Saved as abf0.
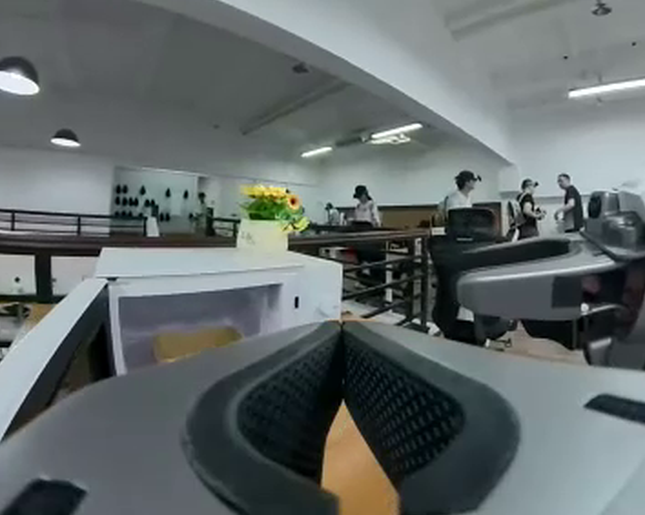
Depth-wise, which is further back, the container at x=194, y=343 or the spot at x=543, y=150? spot at x=543, y=150
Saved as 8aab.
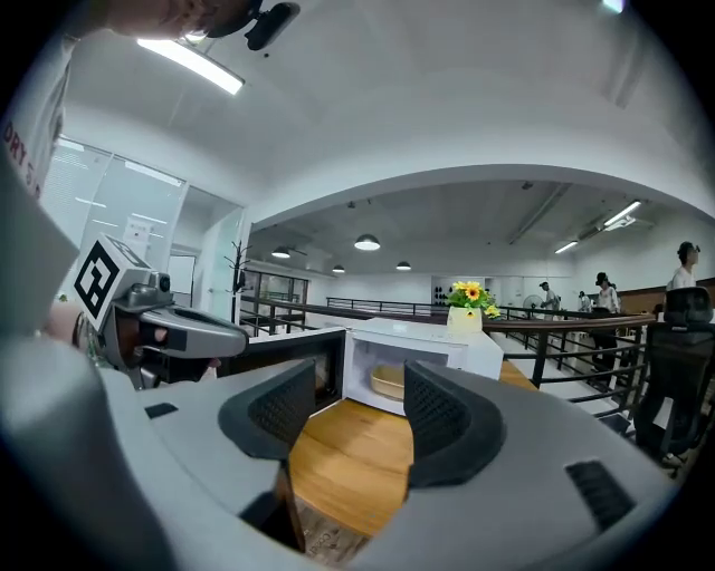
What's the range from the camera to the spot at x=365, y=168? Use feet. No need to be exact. 5
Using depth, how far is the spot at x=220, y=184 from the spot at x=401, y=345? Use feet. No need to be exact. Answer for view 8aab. 10
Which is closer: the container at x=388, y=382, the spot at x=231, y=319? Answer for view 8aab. container at x=388, y=382
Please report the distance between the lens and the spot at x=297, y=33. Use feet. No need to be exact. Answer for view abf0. 4
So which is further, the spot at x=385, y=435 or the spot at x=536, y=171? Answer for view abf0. spot at x=536, y=171
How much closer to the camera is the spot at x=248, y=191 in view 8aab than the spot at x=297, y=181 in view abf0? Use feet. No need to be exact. 10
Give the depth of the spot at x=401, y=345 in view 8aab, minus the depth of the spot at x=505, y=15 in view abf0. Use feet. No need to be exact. -5
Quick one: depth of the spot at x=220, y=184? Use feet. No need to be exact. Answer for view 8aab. 6
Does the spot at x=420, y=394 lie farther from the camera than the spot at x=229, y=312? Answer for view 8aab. no
